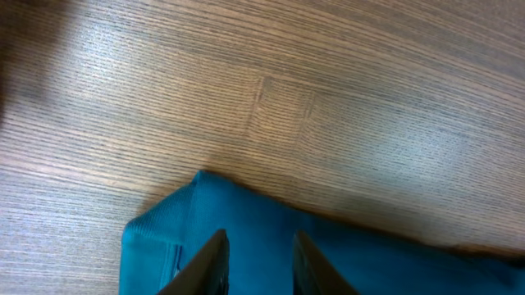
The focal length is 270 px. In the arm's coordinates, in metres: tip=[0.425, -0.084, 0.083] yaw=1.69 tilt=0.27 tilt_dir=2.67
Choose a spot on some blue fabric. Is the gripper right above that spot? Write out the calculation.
Blue fabric: pixel (390, 266)
Where the gripper would land: (241, 165)
Gap right in the picture ≈ 0.111 m
Gap up in the picture ≈ -0.078 m
Picture right, in the arm's axes = (cos(yaw), sin(yaw)) = (cos(1.69), sin(1.69)) = (-0.119, 0.993)
Picture up, in the arm's axes = (-sin(yaw), cos(yaw)) = (-0.993, -0.119)
Move = gap right × picture right + gap up × picture up = 0.111 × (-0.119, 0.993) + (-0.078) × (-0.993, -0.119) = (0.064, 0.120) m
Target = tip + move = (0.425, -0.084) + (0.064, 0.120) = (0.489, 0.036) m
Distance to move = √(0.064² + 0.120²) = 0.136 m
Lined up (within 0.02 m)? 0.136 ≥ 0.02, so no
